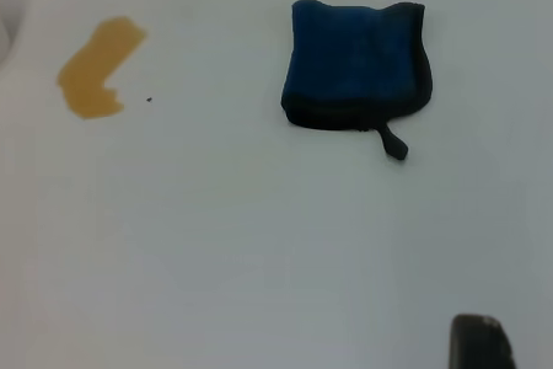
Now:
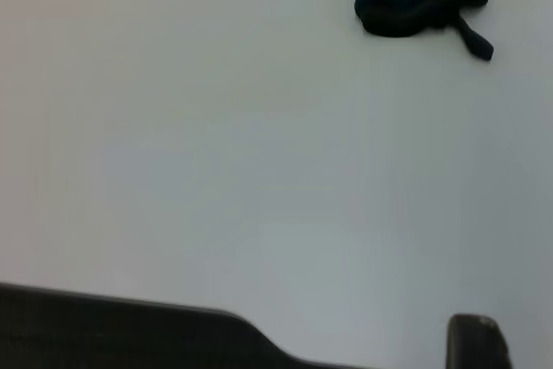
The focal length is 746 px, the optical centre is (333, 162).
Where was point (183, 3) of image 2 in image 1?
[133, 116]
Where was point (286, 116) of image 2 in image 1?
[241, 218]
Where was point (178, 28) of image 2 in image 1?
[128, 141]
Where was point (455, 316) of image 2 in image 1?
on the gripper
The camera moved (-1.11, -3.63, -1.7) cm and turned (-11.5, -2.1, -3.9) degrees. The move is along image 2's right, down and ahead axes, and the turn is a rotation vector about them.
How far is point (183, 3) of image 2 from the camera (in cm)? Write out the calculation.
Same point in image 1: (133, 116)
Lens distortion: small
Corrected for the turn = (133, 116) rotated by (11.5, 2.1, 3.9) degrees = (165, -50)
Shift in y = -50 − 3 = -53 px
Pixels from centre = -50 − 162 = -212 px
Depth = (focal length × move down − pixels from centre × move ahead) ÷ shift = (746 × (-3.63) − (-212) × (-1.7)) ÷ (-53) = (-2707.98 − 360.4) ÷ (-53) = -3068.38 ÷ (-53) = 57.9 cm
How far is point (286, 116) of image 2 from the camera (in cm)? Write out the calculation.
Same point in image 1: (241, 218)
Lens distortion: small
Corrected for the turn = (241, 218) rotated by (11.5, 2.1, 3.9) degrees = (270, 62)
Shift in y = 62 − 116 = -54 px
Pixels from centre = 62 − 162 = -100 px
Depth = (focal length × move down − pixels from centre × move ahead) ÷ shift = (746 × (-3.63) − (-100) × (-1.7)) ÷ (-54) = (-2707.98 − 170) ÷ (-54) = -2877.98 ÷ (-54) = 53.3 cm
